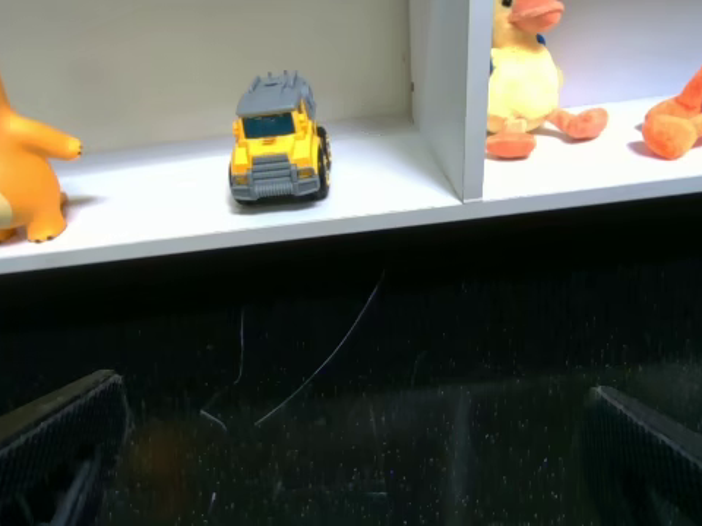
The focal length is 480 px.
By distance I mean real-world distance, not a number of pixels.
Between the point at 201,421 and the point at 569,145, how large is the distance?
31.2 cm

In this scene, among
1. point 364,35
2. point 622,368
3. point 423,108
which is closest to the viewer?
point 622,368

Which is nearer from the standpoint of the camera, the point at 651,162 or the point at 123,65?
the point at 651,162

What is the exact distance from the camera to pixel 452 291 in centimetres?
37.6

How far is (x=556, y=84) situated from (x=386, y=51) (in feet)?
0.51

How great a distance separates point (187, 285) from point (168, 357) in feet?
0.30

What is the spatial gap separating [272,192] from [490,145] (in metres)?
0.15

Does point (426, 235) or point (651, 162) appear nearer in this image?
point (651, 162)

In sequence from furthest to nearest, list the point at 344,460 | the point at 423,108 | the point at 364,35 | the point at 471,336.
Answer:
the point at 364,35
the point at 423,108
the point at 471,336
the point at 344,460

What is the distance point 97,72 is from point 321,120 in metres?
0.21

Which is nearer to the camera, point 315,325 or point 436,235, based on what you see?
point 315,325

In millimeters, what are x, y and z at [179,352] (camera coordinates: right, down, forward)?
(-127, 67, 344)

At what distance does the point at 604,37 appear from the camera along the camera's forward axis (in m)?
0.41

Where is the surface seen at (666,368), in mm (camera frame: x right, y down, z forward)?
(189, 64, 293)

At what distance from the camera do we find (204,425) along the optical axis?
0.29m

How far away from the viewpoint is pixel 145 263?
0.45 meters

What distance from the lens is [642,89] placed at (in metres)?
0.43

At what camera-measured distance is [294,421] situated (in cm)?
28.4

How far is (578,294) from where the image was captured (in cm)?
35.8

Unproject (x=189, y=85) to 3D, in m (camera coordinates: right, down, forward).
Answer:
(-0.149, -0.164, 0.429)

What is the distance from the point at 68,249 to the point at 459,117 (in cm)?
25.8

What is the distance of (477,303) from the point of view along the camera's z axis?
0.36 m

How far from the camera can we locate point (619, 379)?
0.949 ft
